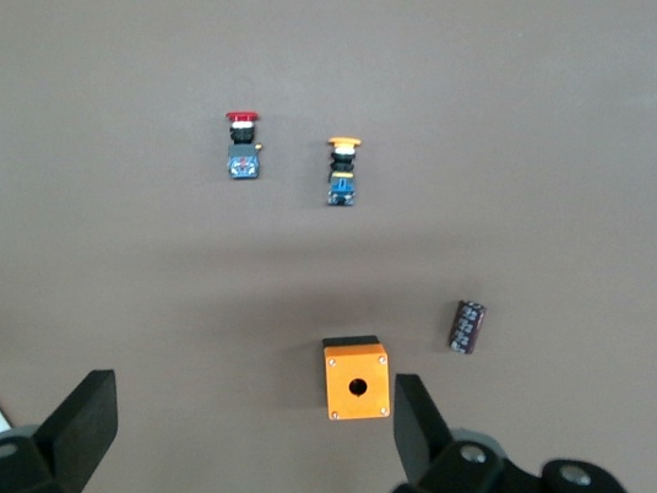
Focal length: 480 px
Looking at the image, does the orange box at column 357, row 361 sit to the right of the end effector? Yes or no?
Yes.
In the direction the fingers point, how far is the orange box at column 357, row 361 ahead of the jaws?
About 37.5cm.
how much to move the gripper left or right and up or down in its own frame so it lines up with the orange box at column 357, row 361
Right by 9.2cm, down by 15.8cm.
